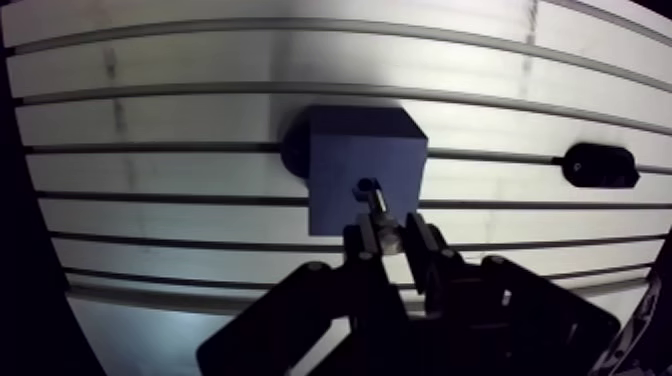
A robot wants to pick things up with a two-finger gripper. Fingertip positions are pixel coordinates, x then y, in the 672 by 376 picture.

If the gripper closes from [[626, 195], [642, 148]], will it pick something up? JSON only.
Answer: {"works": false, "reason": "misses"}

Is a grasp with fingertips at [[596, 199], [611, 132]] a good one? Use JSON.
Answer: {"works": true}

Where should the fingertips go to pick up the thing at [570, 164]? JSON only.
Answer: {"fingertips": [[593, 193], [608, 142]]}

